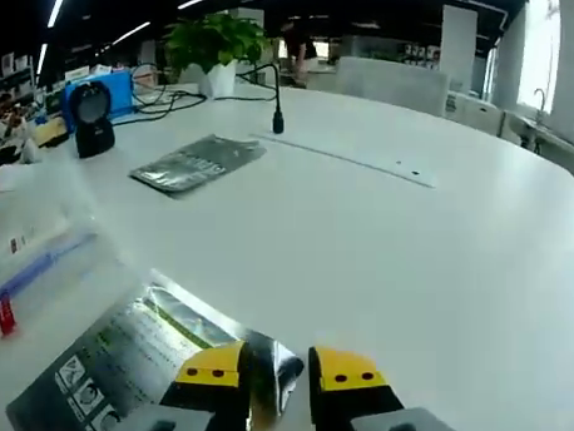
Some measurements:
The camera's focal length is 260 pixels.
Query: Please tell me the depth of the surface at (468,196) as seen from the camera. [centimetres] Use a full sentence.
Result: Relative to the camera, the surface at (468,196) sits at a depth of 27.4 cm.
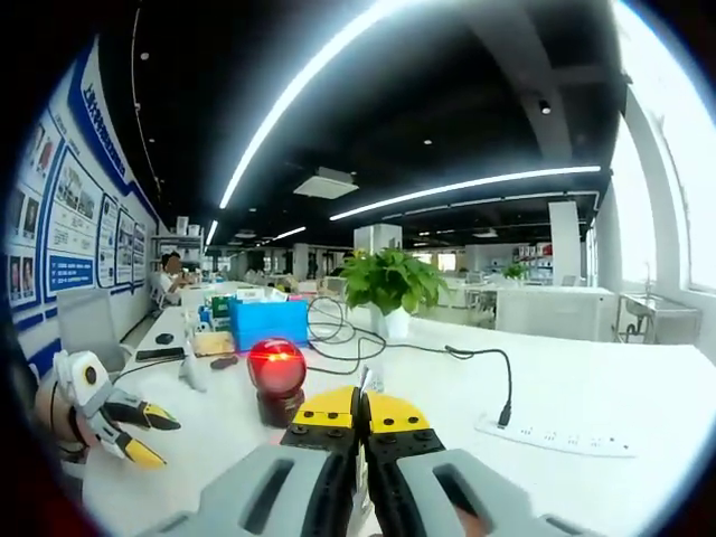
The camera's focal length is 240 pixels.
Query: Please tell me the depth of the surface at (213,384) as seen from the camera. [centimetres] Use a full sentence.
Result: Relative to the camera, the surface at (213,384) sits at a depth of 38.3 cm.
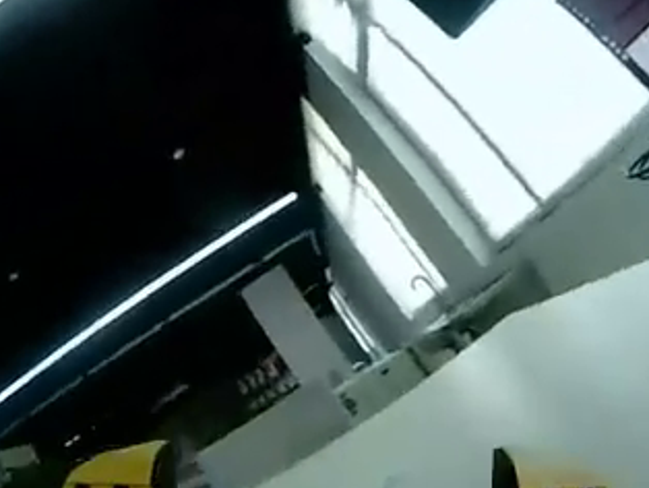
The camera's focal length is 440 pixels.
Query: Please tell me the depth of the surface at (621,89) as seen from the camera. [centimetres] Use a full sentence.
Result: Relative to the camera, the surface at (621,89) sits at a depth of 92.5 cm.
